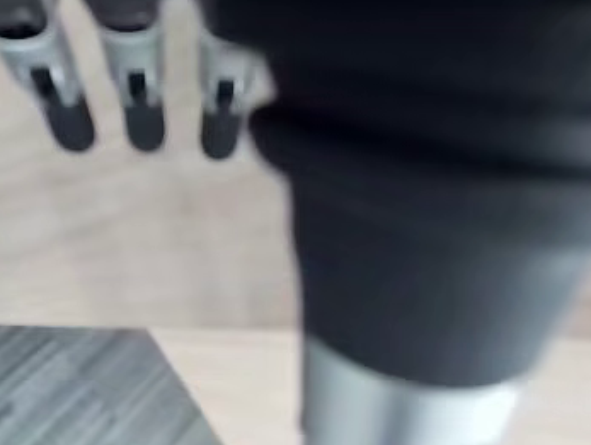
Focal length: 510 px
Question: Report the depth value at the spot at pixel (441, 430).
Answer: Roughly 10.6cm.

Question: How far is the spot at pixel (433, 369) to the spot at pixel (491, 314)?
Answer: Roughly 1.5cm.

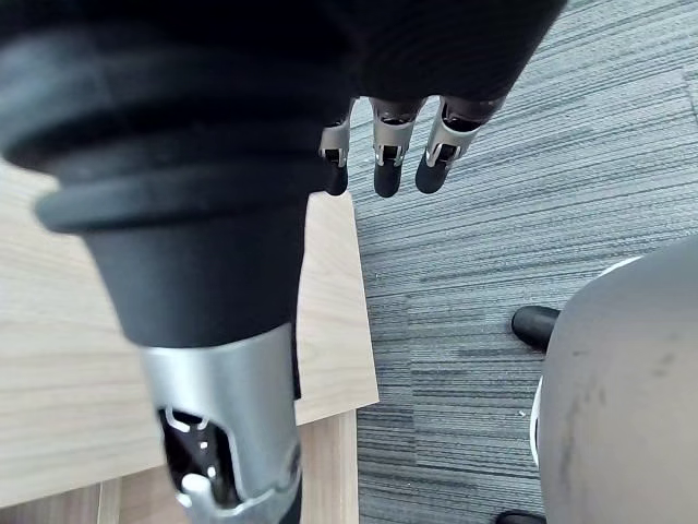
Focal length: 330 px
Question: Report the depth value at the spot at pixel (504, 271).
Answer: Roughly 59.6cm.

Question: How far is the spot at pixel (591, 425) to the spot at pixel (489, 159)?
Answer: Roughly 60.7cm.

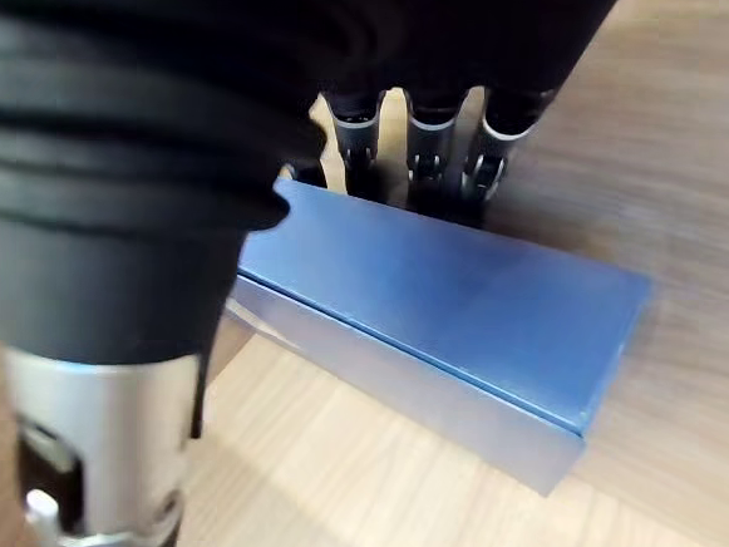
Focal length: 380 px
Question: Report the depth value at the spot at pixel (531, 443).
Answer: Roughly 10.5cm.

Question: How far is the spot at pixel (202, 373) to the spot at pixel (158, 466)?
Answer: Roughly 1.6cm.

